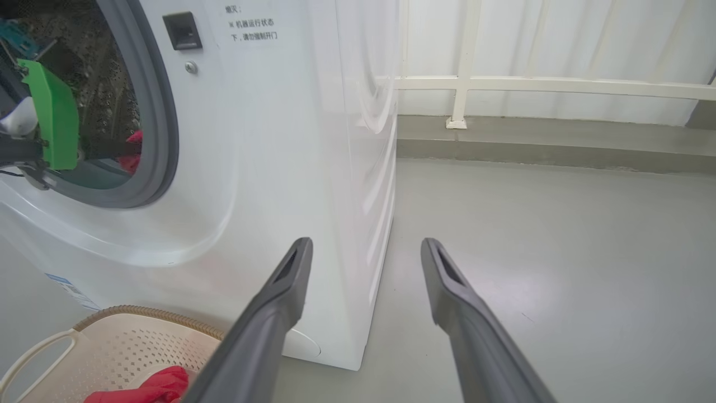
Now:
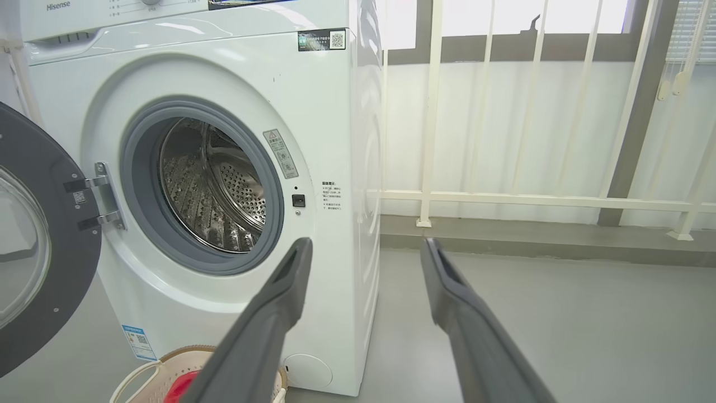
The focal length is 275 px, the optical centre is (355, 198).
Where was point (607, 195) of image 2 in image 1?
[715, 82]
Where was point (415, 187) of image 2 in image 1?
[448, 70]
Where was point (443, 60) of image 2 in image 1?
out of view
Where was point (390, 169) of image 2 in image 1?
[412, 45]
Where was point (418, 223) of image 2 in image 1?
[449, 123]
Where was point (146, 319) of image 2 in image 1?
[63, 269]
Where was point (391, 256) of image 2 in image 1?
[411, 167]
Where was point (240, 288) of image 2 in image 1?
[157, 226]
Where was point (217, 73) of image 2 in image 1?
out of view
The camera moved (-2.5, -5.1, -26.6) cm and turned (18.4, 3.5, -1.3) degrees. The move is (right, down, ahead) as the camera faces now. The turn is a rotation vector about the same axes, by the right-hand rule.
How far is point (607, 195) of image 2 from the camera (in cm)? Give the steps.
Same point in image 1: (715, 82)
Lens distortion: too large to triangulate
Depth: about 118.2 cm
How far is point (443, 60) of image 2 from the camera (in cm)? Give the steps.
Same point in image 1: out of view, so can't triangulate
Depth: about 113.1 cm
